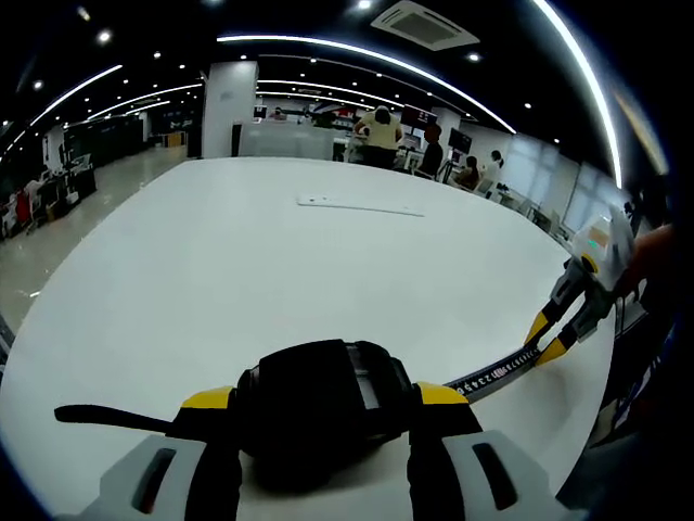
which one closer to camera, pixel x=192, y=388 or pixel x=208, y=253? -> Pixel x=192, y=388, by the look of it.
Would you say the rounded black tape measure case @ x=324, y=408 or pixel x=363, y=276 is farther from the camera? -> Pixel x=363, y=276 is the more distant one.
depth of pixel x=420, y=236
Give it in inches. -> About 15.1 inches.
